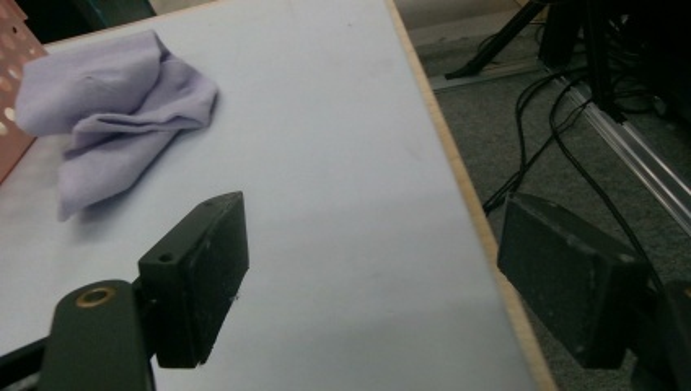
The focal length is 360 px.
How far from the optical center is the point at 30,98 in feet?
0.67

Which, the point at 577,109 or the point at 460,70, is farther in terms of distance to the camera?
the point at 460,70

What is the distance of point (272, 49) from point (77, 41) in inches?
10.46

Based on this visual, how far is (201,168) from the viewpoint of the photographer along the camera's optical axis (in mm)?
199

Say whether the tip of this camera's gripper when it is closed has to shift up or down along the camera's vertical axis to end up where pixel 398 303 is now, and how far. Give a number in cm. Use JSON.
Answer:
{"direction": "down", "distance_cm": 3.2}

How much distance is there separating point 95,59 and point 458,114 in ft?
3.67

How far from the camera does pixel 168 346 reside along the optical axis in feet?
0.23

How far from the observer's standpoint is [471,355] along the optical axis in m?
0.11

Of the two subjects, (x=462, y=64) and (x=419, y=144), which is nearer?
(x=419, y=144)

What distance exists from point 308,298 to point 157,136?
14.4 centimetres

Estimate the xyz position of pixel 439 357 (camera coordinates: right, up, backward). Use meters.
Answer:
(0.030, -0.052, -0.112)

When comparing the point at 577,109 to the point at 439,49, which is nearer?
the point at 577,109

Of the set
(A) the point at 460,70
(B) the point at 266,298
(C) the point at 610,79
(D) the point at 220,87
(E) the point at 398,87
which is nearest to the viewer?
(B) the point at 266,298

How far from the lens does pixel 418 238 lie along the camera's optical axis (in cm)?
14.1

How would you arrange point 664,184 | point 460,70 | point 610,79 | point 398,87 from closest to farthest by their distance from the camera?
point 398,87 < point 664,184 < point 610,79 < point 460,70

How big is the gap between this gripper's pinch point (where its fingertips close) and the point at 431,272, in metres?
0.04

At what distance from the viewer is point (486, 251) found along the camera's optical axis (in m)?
0.13

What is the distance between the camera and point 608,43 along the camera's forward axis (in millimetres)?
1060

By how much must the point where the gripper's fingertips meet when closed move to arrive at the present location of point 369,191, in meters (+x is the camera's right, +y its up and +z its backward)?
(0.002, 0.008, -0.050)

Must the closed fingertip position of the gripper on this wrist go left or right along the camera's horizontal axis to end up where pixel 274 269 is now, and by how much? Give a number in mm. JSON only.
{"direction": "left", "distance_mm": 38}

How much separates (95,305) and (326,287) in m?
0.09

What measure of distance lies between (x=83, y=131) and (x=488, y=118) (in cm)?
115.8

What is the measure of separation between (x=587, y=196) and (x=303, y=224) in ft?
3.21

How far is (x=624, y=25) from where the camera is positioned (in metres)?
1.01

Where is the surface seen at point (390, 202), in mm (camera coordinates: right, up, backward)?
(20, -3, -156)

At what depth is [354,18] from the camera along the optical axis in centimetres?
28.2

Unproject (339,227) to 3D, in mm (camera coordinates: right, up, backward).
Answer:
(-2, -14, -153)
